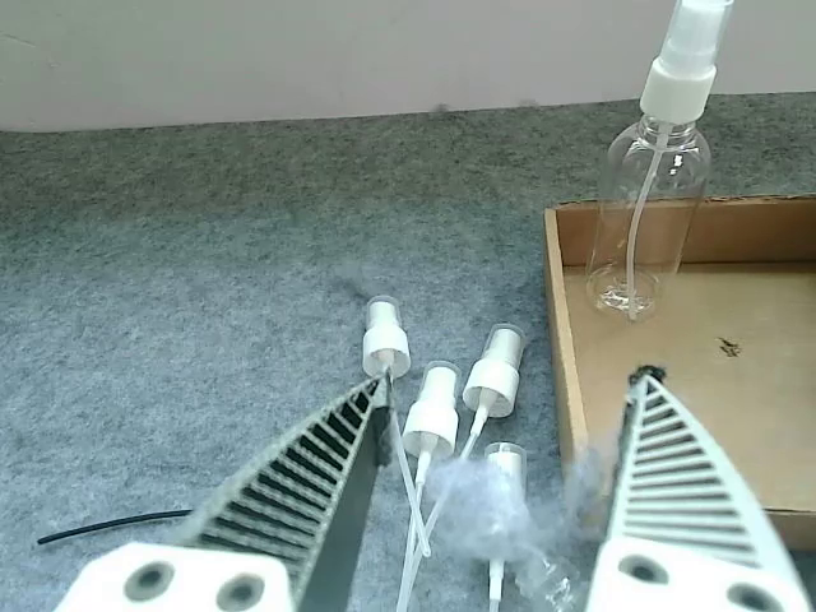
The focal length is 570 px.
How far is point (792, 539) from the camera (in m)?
0.20
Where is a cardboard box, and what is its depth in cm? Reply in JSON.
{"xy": [732, 328], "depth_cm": 27.6}
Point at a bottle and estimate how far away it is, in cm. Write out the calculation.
Position in the image: (658, 160)
Edge pixels: (613, 141), (709, 168)
Size in pixels = √((709 − 613)² + (168 − 141)²) = 100 px
Real size ≈ 3.9 cm
Distance from the camera = focal length × real size / size in pixels = 570 × 3.9 / 100 = 22.2 cm
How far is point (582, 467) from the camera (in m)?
0.20
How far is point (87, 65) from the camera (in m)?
0.43
